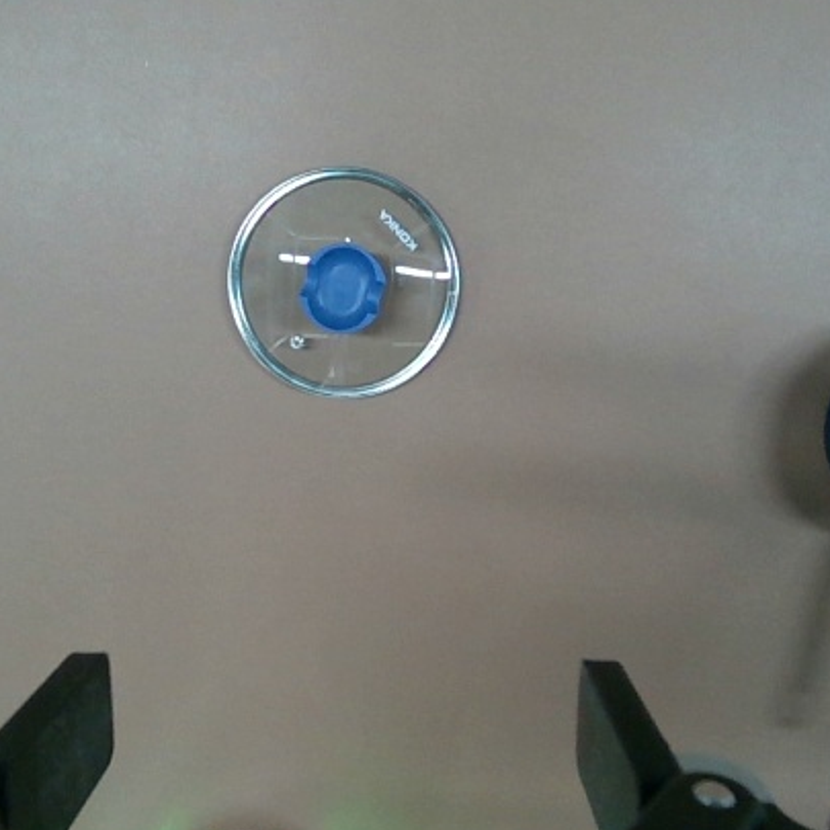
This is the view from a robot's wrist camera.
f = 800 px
Up/down to aim the gripper at the lid at <345, 279> (camera frame):
up
the lid at <345, 279> offset from gripper (L/R) (cm; positive means left):
+2.5
forward distance from the gripper tips along the tool axis to the lid at <345, 279> (cm):
38.7
